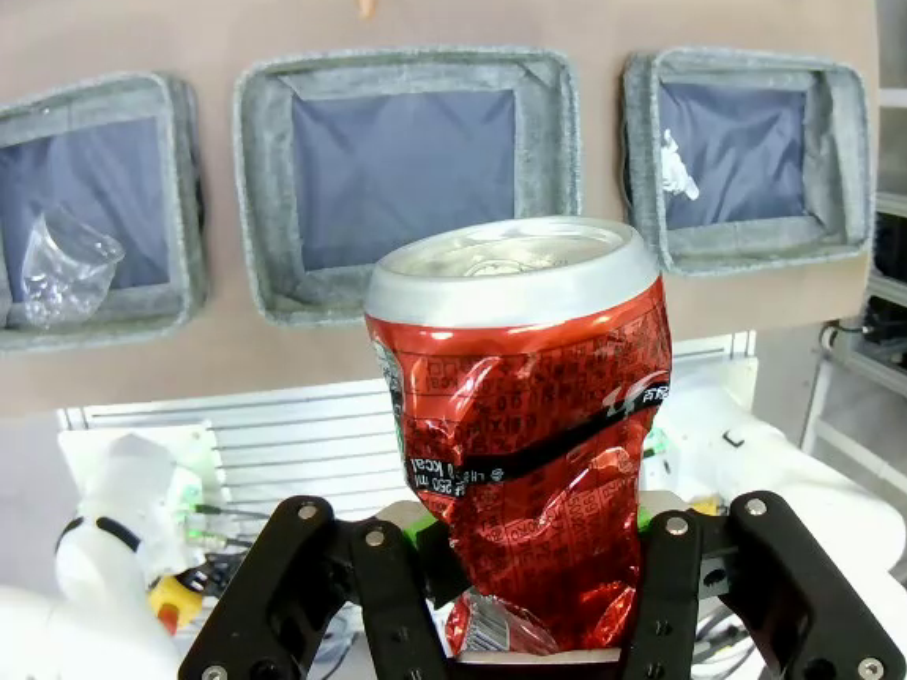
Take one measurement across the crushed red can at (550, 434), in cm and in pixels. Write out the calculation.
True span: about 5.2 cm
Opposite edges: (403, 456), (652, 420)
Span in pixels = sqrt((652 - 403)^2 + (456 - 420)^2) = 252 px
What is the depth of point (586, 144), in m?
0.555
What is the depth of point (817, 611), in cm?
7.8
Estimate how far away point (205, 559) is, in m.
0.693
